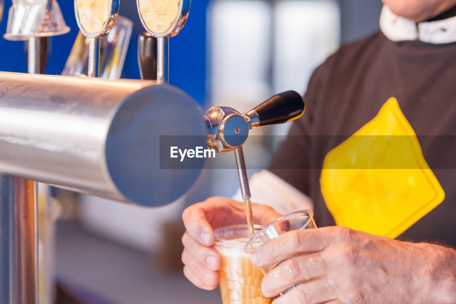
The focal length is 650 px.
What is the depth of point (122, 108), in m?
0.60
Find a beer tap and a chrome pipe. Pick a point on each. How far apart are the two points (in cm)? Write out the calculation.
Beer tap: pixel (239, 130), depth ≈ 79.2 cm
Chrome pipe: pixel (162, 60), depth ≈ 79.7 cm
Offset across the image ≈ 12.7 cm
Depth offset = 79.7 - 79.2 = 0.5 cm
Straight-line distance = √(offset across the image² + depth offset²) = √(12.7² + 0.5²) = 12.7 cm
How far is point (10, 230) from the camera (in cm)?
79.7
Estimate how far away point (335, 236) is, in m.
0.89
